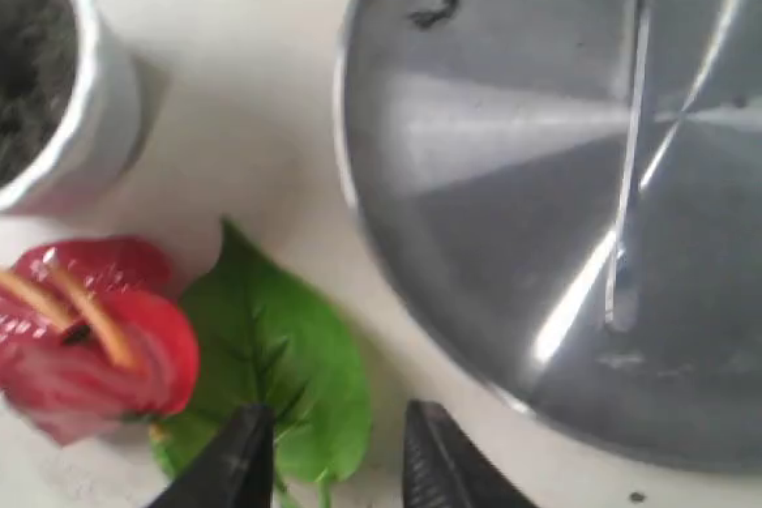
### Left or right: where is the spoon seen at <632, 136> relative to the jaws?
right

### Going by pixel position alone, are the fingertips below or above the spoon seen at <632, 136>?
below

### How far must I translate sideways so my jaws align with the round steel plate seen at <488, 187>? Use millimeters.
right: 58 mm

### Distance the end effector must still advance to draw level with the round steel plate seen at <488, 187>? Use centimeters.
14.3 cm

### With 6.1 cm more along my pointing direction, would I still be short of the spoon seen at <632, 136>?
yep

